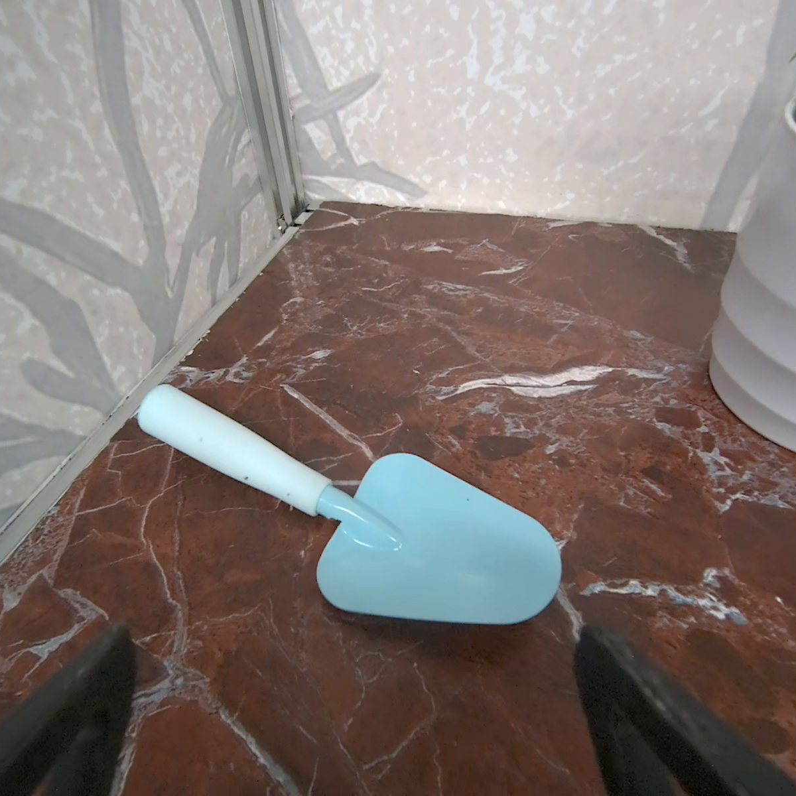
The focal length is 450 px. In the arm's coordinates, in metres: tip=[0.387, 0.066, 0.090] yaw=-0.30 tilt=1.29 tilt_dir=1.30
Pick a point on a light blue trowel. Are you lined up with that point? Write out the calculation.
Light blue trowel: at (439, 551)
Spot straight below the gripper: (373, 750)
Gap right in the image ≈ 0.029 m
Gap up in the image ≈ 0.058 m
Image right, in the arm's axes = (cos(yaw), sin(yaw)) = (cos(-0.30), sin(-0.30)) = (0.955, -0.296)
Image up, in the arm's axes = (-sin(yaw), cos(yaw)) = (0.296, 0.955)
Move = gap right × image right + gap up × image up = 0.029 × (0.955, -0.296) + 0.058 × (0.296, 0.955) = (0.045, 0.047) m
New position = tip + move = (0.387, 0.066) + (0.045, 0.047) = (0.432, 0.113) m
Distance to move = √(0.045² + 0.047²) = 0.065 m
Lined up (within 0.02 m)? 0.065 ≥ 0.02, so no
